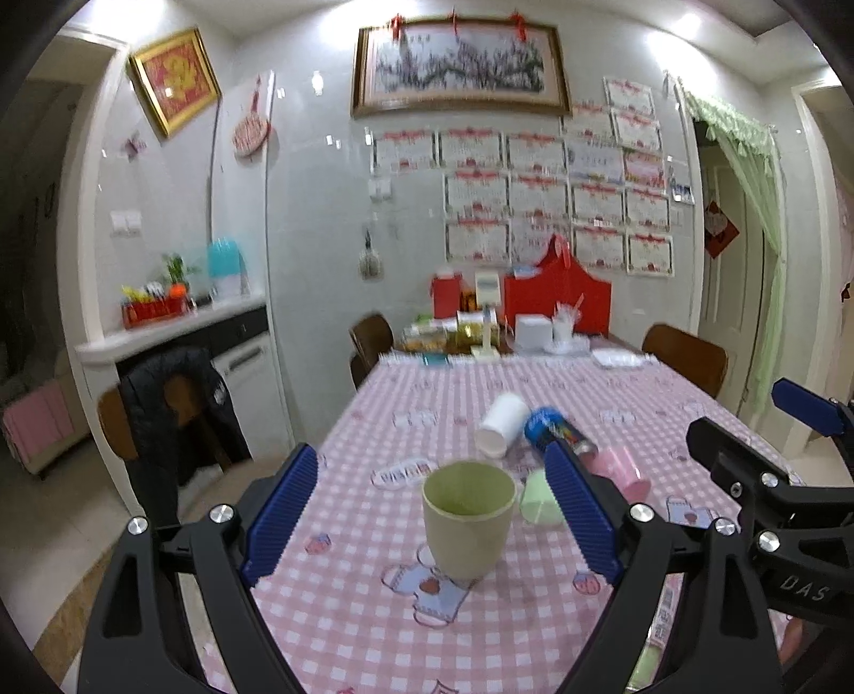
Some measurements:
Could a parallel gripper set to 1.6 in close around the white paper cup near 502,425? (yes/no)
No
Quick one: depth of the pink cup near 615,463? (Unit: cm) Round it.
34 cm
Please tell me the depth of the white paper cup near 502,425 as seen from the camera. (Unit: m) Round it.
0.46 m
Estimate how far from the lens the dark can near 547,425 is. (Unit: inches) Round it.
17 in
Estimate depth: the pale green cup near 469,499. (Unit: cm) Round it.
30 cm
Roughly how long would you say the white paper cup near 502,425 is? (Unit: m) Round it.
0.10 m
